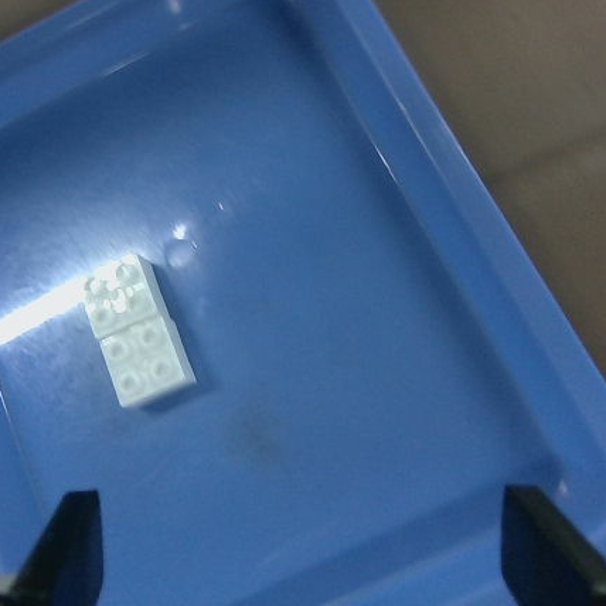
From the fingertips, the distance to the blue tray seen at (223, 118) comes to 220 mm.
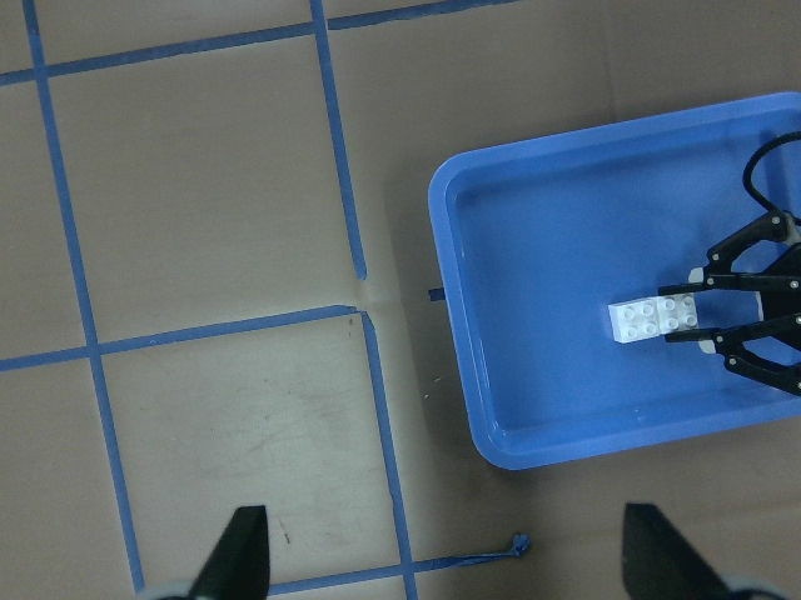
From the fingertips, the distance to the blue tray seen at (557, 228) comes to 385 mm.
